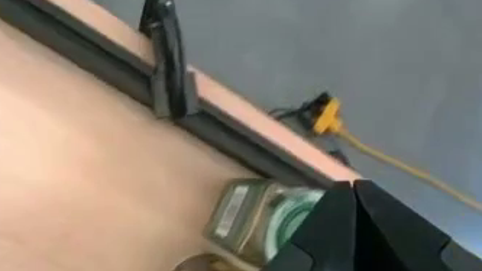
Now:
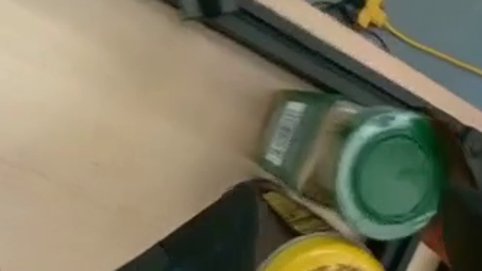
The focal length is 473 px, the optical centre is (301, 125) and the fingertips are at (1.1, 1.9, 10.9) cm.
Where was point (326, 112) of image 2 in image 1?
[263, 193]
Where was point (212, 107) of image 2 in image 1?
[172, 191]
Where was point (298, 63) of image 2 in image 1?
[248, 156]
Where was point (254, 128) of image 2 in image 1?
[207, 209]
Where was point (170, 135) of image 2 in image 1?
[134, 212]
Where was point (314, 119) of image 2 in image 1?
[254, 199]
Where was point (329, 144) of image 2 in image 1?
[262, 217]
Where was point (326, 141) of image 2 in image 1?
[261, 216]
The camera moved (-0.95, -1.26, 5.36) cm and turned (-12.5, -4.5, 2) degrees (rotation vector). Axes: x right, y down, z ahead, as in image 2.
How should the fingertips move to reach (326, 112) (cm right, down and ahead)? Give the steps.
Match in image 1: (263, 193)
Lens distortion: small
Without the rotation = (263, 193) rotated by (12.5, 4.5, -2) degrees = (301, 90)
Parallax in x = 301 - 326 = -25 px
Pixels from centre = 301 - 301 = 0 px
Depth = (focal length * move right - pixels from centre * move ahead) / parallax = (473 * (-0.95) - 0 * 5.36) / (-25) = (-449.35 - 0) / (-25) = -449.35 / (-25) = 18.0 cm
Right of the camera = (x - centre x) * depth / focal length = (326 - 301) * 18.0 / 473 = 1.0 cm
Down from the camera = (y - centre y) * depth / focal length = (112 - 125) * 18.0 / 473 = -0.5 cm
Offset = (right, down, depth) - fingertips = (1.0, -0.5, 18.0) - (1.1, 1.9, 10.9) = (-0.1, -2.4, 7.1) cm
Would the fingertips close on that exact spot? no
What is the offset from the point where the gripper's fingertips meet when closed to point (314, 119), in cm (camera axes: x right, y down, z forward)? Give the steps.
Match in image 1: (254, 199)
Lens distortion: small
Without the rotation = (254, 199) rotated by (12.5, 4.5, -2) degrees = (293, 96)
Parallax in y = 96 - 119 = -23 px
Pixels from centre = 96 - 125 = -29 px
Depth = (focal length * move down - pixels from centre * move ahead) / parallax = (473 * (-1.26) - (-29) * 5.36) / (-23) = (-595.98 - (-155.44)) / (-23) = -440.54 / (-23) = 19.2 cm
Right of the camera = (x - centre x) * depth / focal length = (314 - 301) * 19.2 / 473 = 0.5 cm
Down from the camera = (y - centre y) * depth / focal length = (119 - 125) * 19.2 / 473 = -0.2 cm
Offset = (right, down, depth) - fingertips = (0.5, -0.2, 19.2) - (1.1, 1.9, 10.9) = (-0.6, -2.1, 8.3) cm
Would the fingertips close on that exact spot? no
